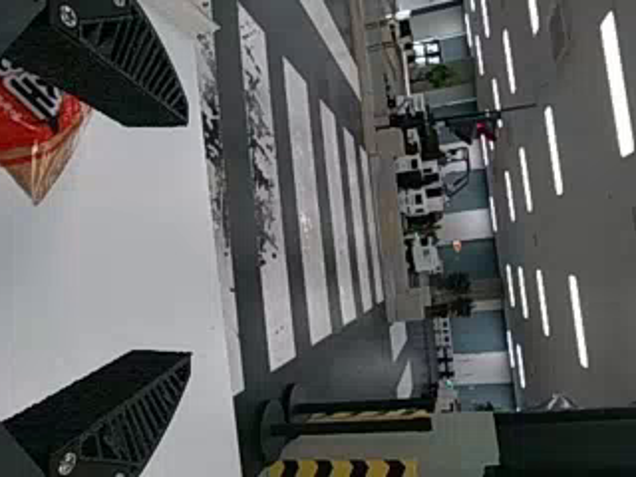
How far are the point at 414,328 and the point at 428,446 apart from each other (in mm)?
7709

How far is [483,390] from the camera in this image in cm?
1430.1

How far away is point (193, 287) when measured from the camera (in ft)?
1.972

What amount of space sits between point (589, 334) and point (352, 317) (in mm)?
3264

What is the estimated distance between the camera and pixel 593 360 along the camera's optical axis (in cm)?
524.3

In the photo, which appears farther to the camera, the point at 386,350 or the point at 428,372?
the point at 428,372

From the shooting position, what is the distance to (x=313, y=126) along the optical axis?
12.941 ft

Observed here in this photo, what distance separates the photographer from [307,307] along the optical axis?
3223 mm

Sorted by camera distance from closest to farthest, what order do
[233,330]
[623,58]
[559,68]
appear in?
[233,330] → [623,58] → [559,68]

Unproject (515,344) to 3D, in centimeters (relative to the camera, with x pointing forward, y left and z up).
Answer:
(1226.5, -580.7, -312.9)

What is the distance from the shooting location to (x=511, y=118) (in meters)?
8.824

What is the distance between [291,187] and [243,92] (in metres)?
0.813

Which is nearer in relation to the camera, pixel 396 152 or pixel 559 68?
pixel 559 68

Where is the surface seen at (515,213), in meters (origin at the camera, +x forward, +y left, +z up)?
(9.701, -4.593, 0.575)

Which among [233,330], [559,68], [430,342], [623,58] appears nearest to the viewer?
[233,330]

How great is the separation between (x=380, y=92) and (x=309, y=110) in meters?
4.529

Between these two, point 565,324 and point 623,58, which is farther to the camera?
point 565,324

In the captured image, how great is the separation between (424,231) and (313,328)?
22.907 ft

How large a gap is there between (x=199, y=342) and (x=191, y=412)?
88 millimetres

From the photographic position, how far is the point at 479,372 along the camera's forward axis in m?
14.442

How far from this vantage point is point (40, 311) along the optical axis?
387 millimetres

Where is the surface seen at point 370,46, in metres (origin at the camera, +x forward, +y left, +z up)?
(6.952, -0.864, 3.125)

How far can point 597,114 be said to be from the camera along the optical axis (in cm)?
413.7
